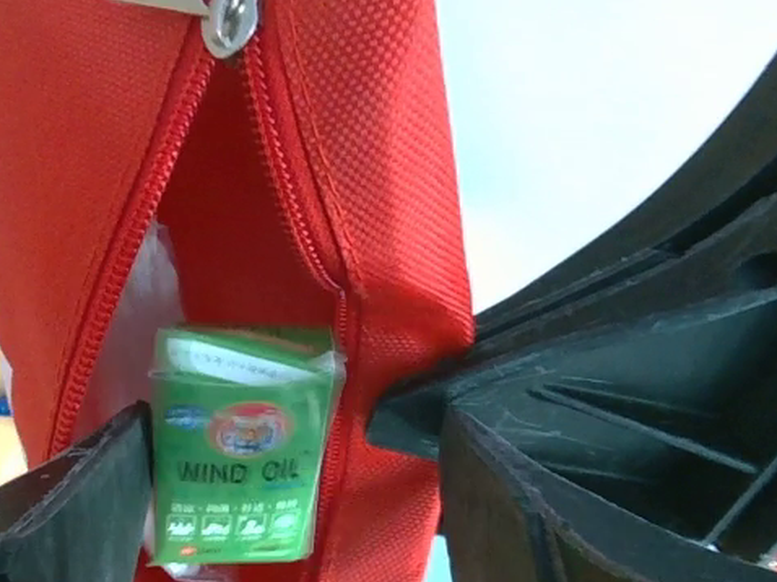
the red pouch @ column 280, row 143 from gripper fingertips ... 6.6 centimeters
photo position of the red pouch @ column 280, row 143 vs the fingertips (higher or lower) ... higher
